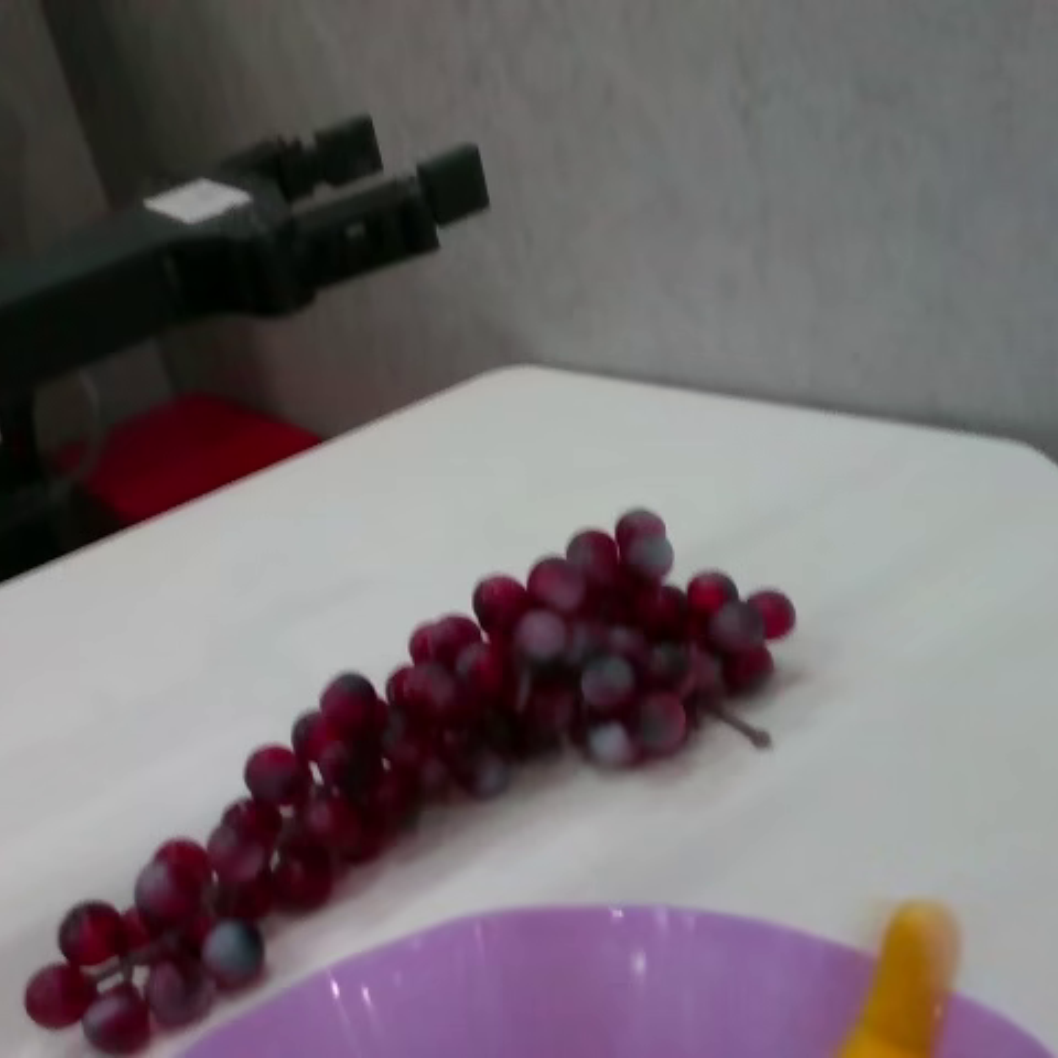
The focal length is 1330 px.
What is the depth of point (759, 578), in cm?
50.3
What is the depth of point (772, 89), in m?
0.56
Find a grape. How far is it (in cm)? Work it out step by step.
Pixel: (58, 992)
Edge pixels: (35, 974), (78, 1017)
Size in pixels = sqrt((78 - 35)**2 + (1017 - 974)**2) = 61 px
True size ~ 1.8 cm
Depth = focal length * true size / size in pixels = 1330 * 1.8 / 61 = 39.2 cm
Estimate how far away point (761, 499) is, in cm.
55.5
